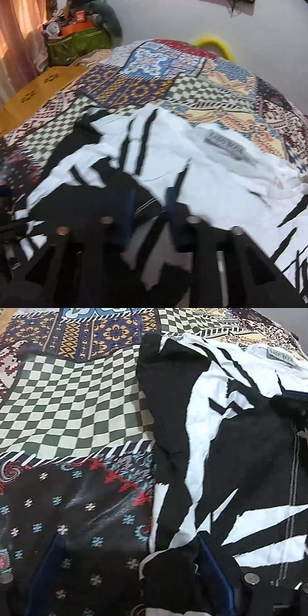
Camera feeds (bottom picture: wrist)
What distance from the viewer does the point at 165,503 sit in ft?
0.37

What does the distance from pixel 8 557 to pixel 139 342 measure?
0.31m

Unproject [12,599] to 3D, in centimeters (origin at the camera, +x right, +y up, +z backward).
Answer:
(-5.0, -4.9, -5.4)

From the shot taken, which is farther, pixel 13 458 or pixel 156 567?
pixel 13 458

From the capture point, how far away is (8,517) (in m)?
0.12

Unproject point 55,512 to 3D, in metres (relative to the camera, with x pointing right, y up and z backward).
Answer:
(-0.062, -0.031, -0.123)

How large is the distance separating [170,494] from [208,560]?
4.1 cm

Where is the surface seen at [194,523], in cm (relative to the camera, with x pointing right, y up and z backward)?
(2.2, -3.2, -11.0)

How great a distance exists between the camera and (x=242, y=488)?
0.12 m

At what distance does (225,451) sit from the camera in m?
0.13

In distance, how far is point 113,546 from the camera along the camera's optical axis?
0.11 meters

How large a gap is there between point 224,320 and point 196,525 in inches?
18.61

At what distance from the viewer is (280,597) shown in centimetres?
6.1

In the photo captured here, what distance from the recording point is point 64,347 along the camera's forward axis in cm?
27.5

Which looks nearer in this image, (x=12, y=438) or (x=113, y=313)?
(x=12, y=438)

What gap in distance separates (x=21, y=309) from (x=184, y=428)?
44.8 cm

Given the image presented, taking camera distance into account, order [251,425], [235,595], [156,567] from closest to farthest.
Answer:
1. [235,595]
2. [156,567]
3. [251,425]

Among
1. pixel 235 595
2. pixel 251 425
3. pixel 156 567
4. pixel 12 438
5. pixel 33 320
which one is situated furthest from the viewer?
pixel 33 320

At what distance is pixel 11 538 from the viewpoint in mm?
110

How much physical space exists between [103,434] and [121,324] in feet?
0.85

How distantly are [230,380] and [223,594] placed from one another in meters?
0.16

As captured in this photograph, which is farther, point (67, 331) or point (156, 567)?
point (67, 331)

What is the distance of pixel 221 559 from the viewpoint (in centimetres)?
8.5
